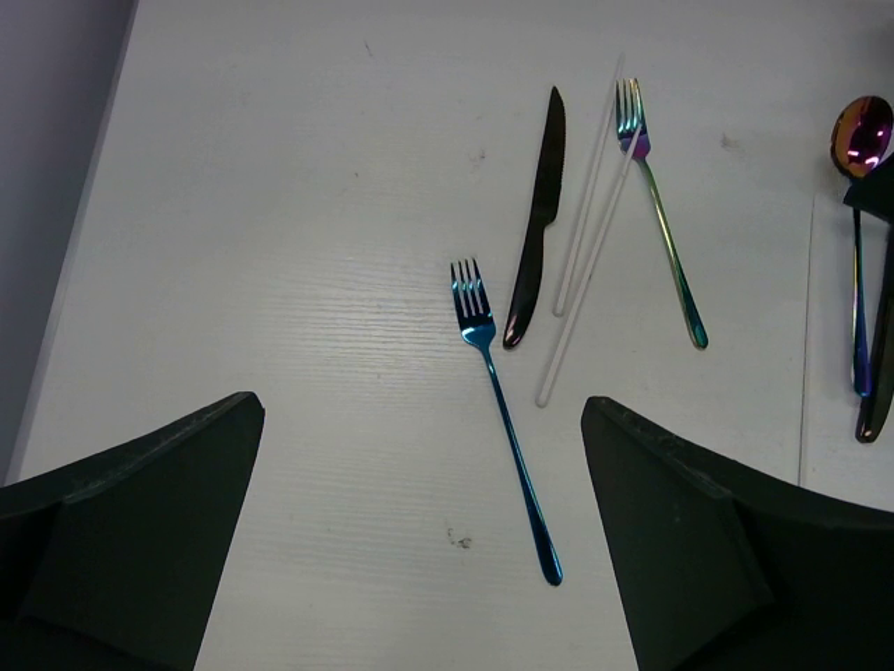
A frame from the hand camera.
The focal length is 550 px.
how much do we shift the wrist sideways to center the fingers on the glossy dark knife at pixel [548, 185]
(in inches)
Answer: right 3.2 in
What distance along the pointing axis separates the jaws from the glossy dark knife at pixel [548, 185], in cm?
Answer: 26.2 cm
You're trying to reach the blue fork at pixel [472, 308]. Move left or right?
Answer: right
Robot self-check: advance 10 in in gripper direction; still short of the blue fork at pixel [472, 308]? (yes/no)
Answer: no
